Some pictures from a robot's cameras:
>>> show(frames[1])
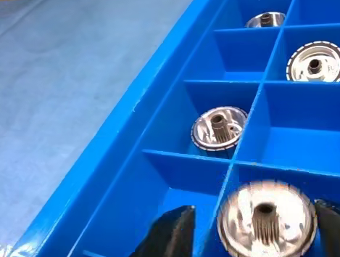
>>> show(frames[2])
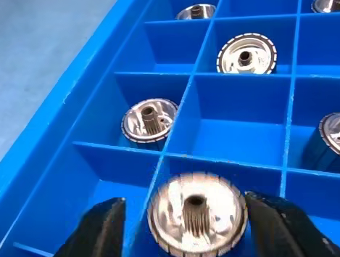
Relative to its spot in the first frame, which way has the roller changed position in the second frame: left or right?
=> Left
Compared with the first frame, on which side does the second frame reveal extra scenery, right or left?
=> Right
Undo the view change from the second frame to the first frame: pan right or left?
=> Right
